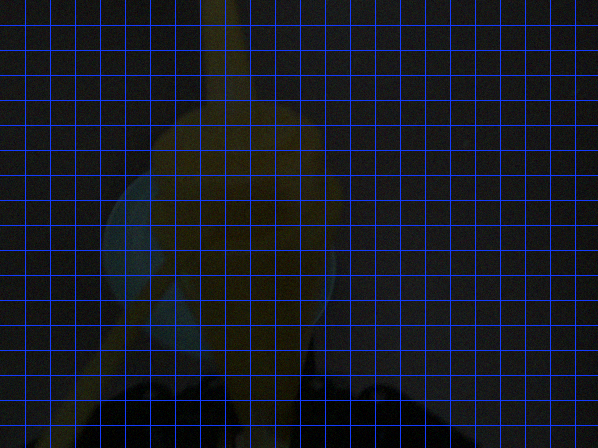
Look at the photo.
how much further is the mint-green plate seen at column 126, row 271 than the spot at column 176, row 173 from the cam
9.5 inches, approximately.
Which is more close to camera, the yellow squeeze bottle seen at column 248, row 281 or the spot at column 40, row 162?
Pretty sure it's the yellow squeeze bottle seen at column 248, row 281.
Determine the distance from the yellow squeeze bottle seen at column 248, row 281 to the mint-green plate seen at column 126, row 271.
10.7 inches or so.
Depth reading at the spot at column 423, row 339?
14.5 inches.
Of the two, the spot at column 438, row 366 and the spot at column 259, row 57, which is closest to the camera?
The spot at column 259, row 57 sits closer.
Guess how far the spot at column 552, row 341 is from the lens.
Maybe 14.6 inches.
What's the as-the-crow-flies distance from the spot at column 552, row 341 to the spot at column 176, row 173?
Estimated: 16.9 inches.
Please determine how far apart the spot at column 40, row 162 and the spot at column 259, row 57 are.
My estimate is 7.9 inches.
